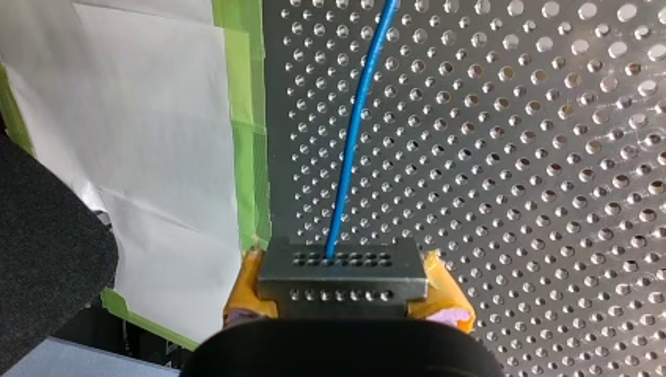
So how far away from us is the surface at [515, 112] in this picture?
About 31.8 centimetres.
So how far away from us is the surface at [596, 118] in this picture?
About 29.9 centimetres.
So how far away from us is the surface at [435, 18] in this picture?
About 31.7 centimetres.
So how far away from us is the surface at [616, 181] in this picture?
About 31.0 centimetres.
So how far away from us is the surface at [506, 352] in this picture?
About 40.9 centimetres.
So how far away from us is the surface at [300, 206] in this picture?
About 45.1 centimetres.
